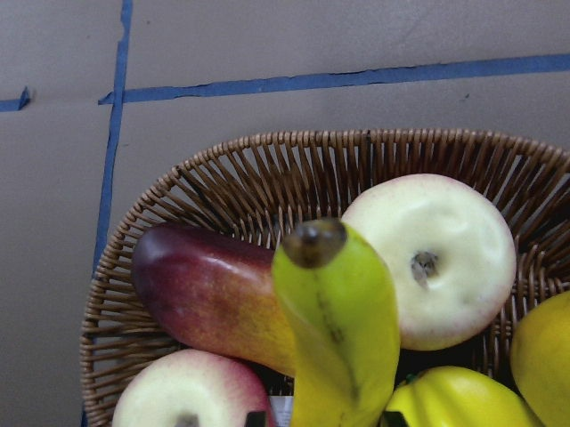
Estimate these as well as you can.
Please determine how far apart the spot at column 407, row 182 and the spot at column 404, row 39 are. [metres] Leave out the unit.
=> 0.125
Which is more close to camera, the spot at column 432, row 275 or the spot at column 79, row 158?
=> spot at column 432, row 275
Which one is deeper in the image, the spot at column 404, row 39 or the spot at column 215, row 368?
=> spot at column 404, row 39
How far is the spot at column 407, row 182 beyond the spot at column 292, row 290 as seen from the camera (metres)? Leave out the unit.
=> 0.059
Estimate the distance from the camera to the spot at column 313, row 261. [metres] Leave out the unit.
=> 0.115
